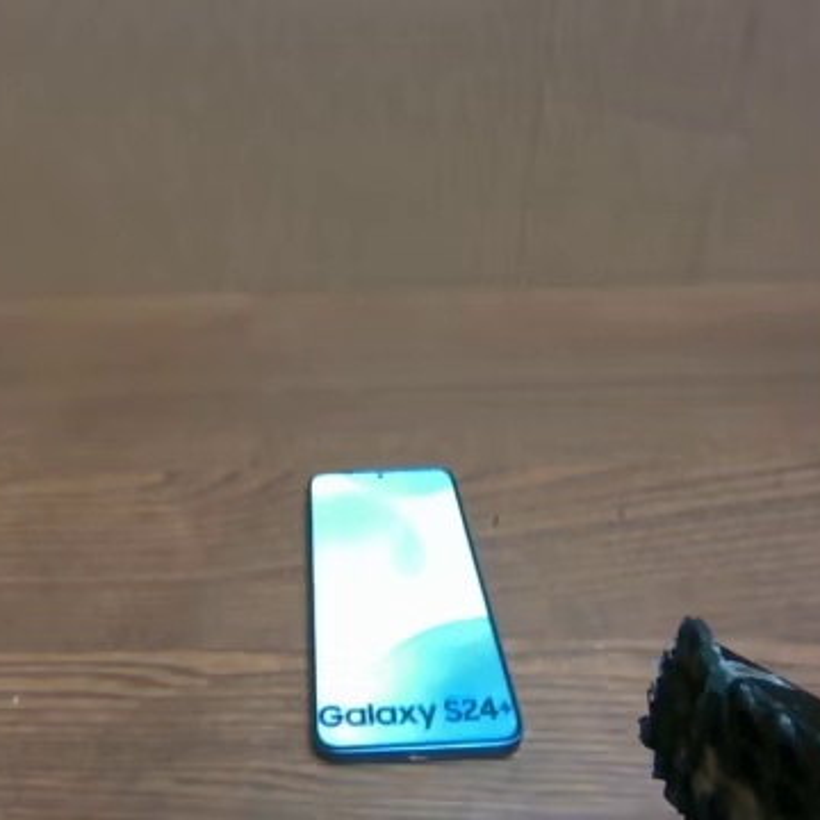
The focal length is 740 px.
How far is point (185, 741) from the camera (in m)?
0.268
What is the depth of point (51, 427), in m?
0.445
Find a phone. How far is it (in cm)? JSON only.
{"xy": [411, 613], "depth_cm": 30.5}
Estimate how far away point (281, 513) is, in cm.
37.3
